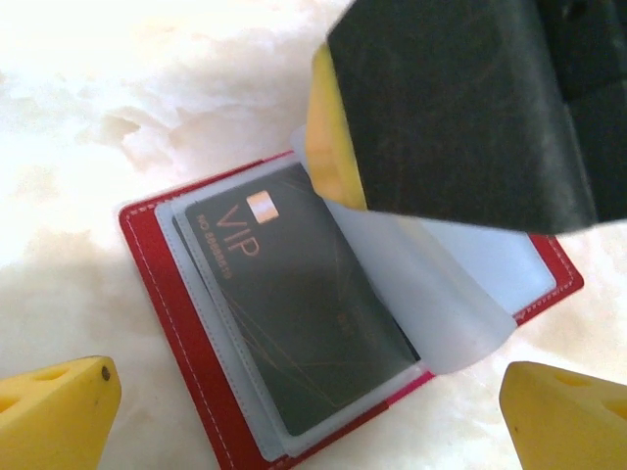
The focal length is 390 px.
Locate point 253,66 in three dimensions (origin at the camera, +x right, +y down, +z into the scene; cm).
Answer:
(-2.4, -7.7, 17.1)

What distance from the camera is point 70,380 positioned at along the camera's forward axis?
77 mm

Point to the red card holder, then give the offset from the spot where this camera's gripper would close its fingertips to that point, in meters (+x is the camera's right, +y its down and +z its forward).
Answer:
(161, 295), offset (-0.052, -0.014, 0.041)

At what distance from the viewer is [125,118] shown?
0.154 metres

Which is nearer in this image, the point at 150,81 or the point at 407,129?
the point at 407,129

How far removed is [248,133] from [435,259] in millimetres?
90

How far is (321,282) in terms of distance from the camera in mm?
139

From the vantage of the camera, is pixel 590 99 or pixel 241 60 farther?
pixel 241 60

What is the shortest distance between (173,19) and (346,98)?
0.452 ft

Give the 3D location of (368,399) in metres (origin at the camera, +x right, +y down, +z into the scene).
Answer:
(0.022, 0.058, 0.137)

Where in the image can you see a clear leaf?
(440,312)

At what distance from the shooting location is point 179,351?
13.1 cm

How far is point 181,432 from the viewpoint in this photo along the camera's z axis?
12.5 centimetres

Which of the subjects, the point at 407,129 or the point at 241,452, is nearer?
the point at 407,129

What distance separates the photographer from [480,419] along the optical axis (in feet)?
0.469

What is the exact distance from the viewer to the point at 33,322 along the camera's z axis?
0.127 meters

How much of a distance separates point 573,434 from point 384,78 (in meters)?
0.074

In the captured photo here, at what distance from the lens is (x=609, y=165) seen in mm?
54

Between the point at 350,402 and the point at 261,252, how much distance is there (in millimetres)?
62
